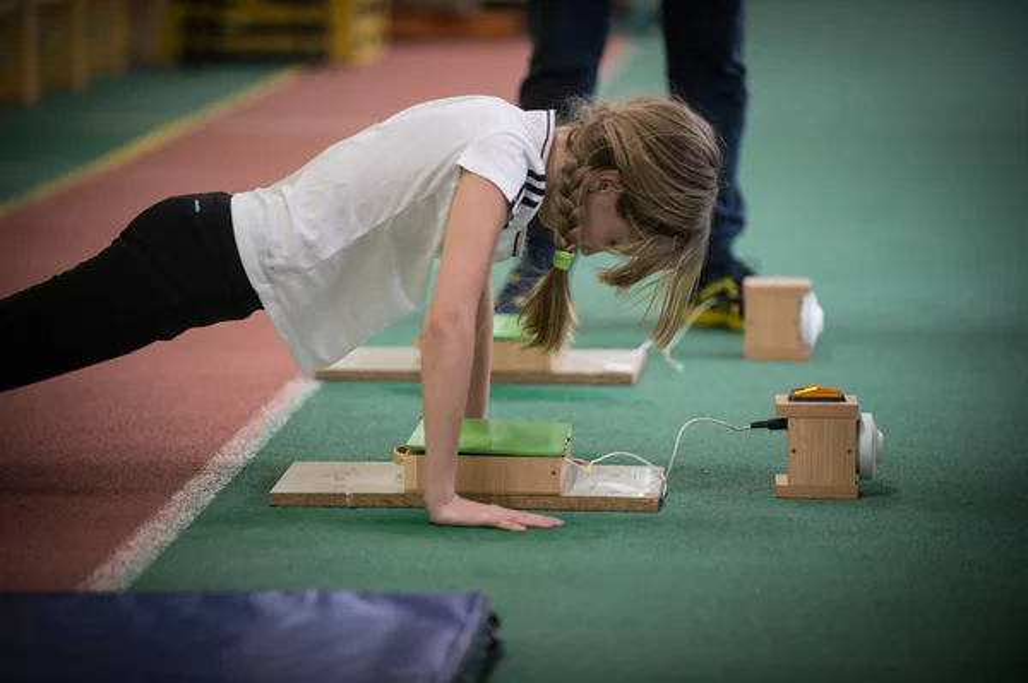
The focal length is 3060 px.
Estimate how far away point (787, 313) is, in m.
7.273
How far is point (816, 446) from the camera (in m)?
5.292
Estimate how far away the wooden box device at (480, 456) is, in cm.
518.3
